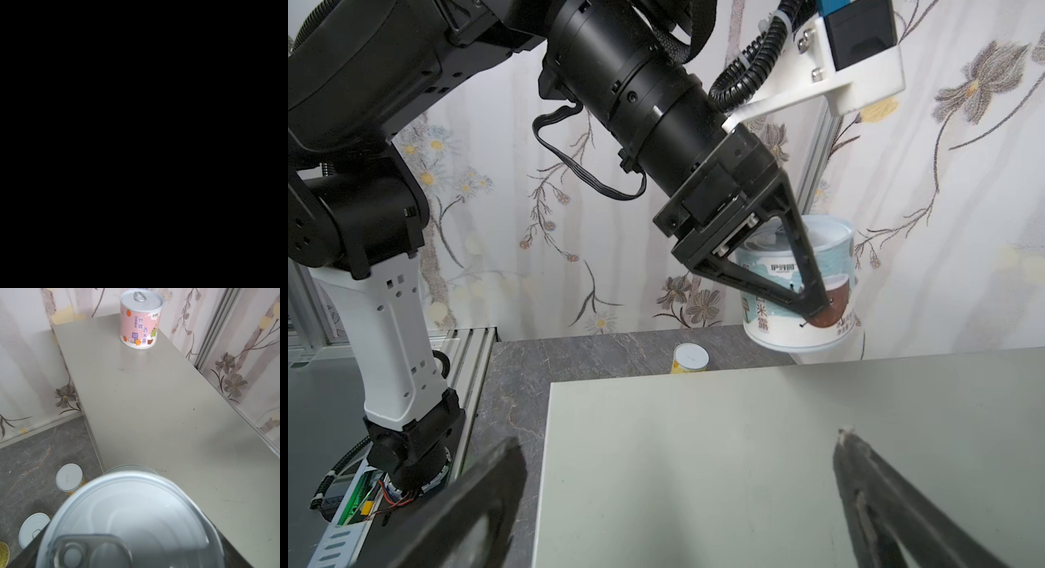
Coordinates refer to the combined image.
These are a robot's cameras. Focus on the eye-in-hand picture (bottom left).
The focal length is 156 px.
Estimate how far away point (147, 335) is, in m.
0.28
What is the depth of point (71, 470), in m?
0.46
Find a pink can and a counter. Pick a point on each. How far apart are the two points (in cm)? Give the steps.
Pink can: at (140, 322), depth ≈ 26.0 cm
Counter: at (163, 414), depth ≈ 22.7 cm
Offset across the image ≈ 14.9 cm
Depth offset = 26.0 - 22.7 = 3.3 cm
Straight-line distance = √(offset across the image² + depth offset²) = √(14.9² + 3.3²) = 15.3 cm
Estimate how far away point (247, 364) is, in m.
0.66
